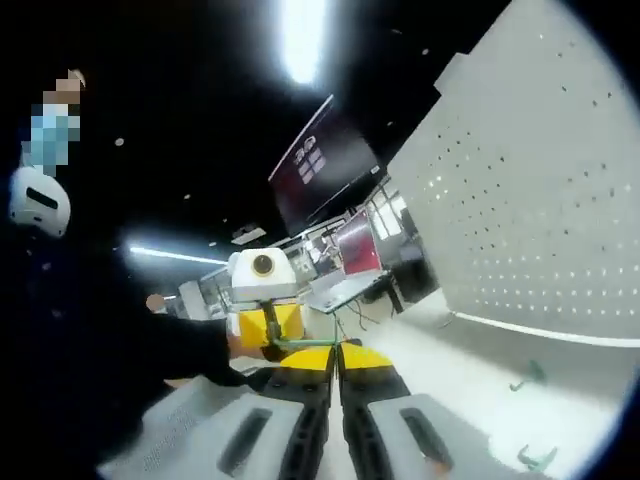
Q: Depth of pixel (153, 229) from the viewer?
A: 2.58 m
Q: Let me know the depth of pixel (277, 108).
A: 1.94 m
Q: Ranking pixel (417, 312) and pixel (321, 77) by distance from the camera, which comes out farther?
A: pixel (321, 77)
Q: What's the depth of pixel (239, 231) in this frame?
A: 4.69 m
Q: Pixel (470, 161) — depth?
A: 0.23 m
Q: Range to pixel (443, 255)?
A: 0.38 m
